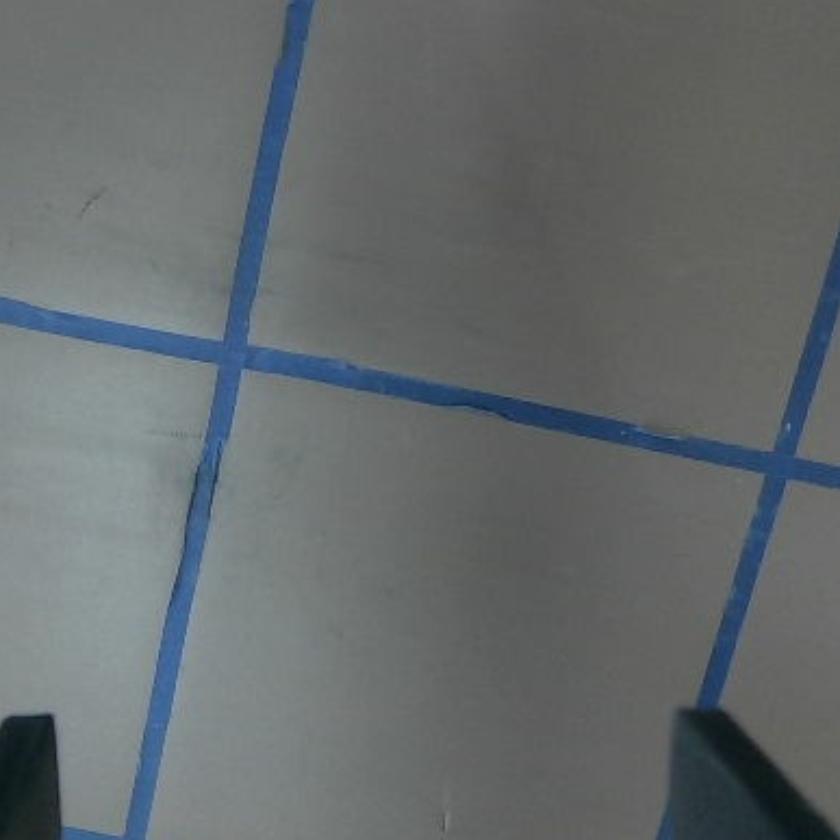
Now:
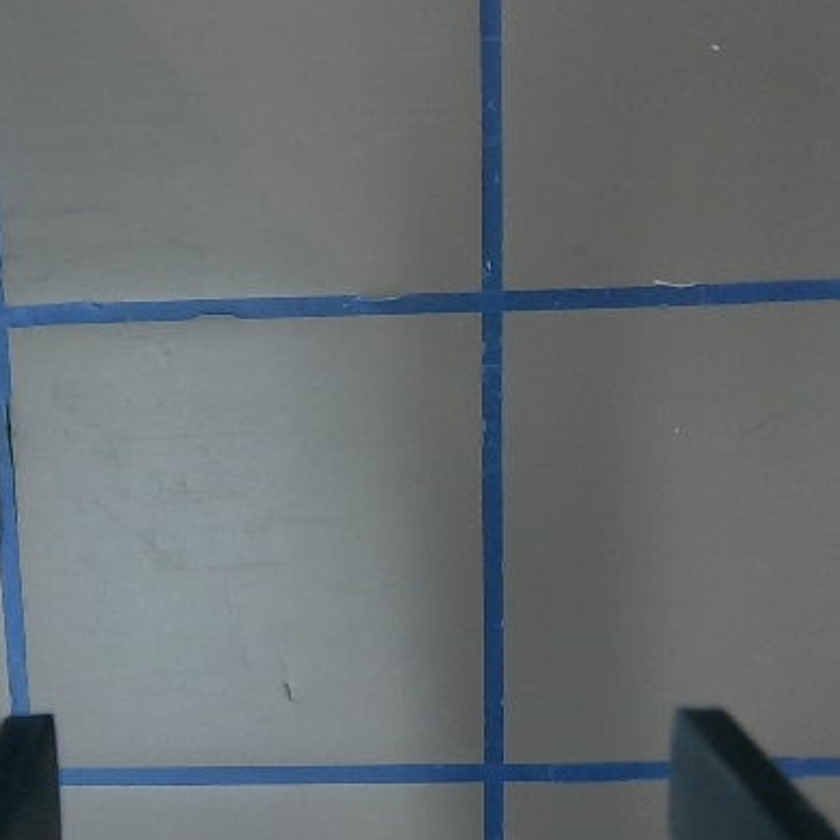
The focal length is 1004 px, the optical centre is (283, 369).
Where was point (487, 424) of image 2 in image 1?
[735, 592]
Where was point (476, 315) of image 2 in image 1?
[758, 476]
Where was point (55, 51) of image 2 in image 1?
[381, 74]
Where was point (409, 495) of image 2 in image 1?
[630, 647]
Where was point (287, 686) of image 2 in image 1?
[442, 815]
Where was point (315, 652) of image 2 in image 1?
[483, 786]
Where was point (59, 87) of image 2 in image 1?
[375, 117]
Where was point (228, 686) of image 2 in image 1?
[380, 802]
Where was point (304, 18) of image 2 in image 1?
[670, 110]
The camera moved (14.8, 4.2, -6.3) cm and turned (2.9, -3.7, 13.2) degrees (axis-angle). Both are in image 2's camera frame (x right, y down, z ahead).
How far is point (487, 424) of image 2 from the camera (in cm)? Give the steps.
In image 1: (735, 592)
Lens distortion: small
With the camera's turn undone = (735, 592) rotated by (-2.9, 3.7, -13.2) degrees = (867, 532)
Parallax in x = 867 - 487 = 380 px
Pixels from centre = 867 - 283 = 584 px
Depth = (focal length * move right - pixels from centre * move ahead) / parallax = (1004 * 14.8 - 584 * (-6.3)) / 380 = (14859.2 - (-3679.2)) / 380 = 18538.4 / 380 = 48.8 cm
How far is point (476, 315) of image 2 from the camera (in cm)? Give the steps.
In image 1: (758, 476)
Lens distortion: small
With the camera's turn undone = (758, 476) rotated by (-2.9, 3.7, -13.2) degrees = (860, 408)
Parallax in x = 860 - 476 = 384 px
Pixels from centre = 860 - 283 = 577 px
Depth = (focal length * move right - pixels from centre * move ahead) / parallax = (1004 * 14.8 - 577 * (-6.3)) / 384 = (14859.2 - (-3635.1)) / 384 = 18494.3 / 384 = 48.2 cm
